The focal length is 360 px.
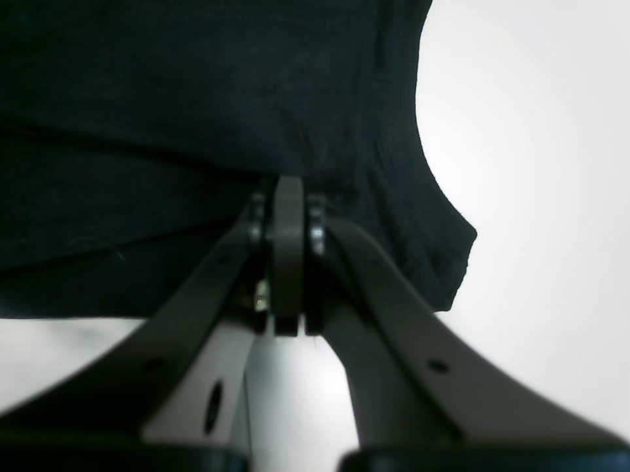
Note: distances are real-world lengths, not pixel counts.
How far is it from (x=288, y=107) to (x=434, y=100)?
82 millimetres

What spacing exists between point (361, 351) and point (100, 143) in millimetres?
166

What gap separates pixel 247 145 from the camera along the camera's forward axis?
182 mm

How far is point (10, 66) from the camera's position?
169 millimetres

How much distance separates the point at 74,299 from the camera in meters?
0.17

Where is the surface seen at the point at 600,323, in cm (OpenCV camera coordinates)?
(15.8, 4.8, 20.7)

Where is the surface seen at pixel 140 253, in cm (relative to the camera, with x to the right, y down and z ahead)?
(-8.7, 0.9, 17.4)

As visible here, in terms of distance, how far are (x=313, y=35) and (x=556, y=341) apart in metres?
0.21

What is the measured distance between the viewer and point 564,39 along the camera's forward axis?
8.55 inches

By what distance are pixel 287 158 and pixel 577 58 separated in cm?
18.2

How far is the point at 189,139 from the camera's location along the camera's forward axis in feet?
0.58

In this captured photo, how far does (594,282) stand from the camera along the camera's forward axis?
0.21 m

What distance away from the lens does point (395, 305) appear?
73 millimetres

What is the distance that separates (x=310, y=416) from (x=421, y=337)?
14.1 cm

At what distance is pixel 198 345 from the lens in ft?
0.20

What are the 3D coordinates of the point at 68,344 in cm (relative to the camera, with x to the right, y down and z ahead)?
(-12.2, 5.4, 17.1)

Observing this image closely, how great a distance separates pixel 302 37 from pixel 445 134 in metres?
0.09

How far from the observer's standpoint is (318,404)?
0.18 m
